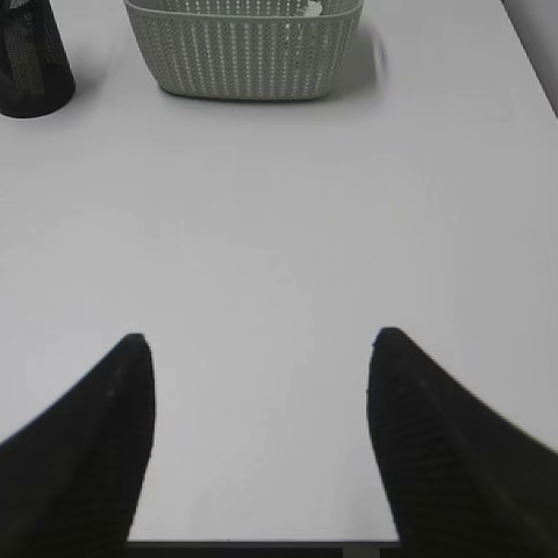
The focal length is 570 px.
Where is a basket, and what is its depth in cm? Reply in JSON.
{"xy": [215, 49], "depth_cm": 46.5}
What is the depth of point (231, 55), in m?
0.468
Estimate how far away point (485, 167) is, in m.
0.461
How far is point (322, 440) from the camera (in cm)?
32.8
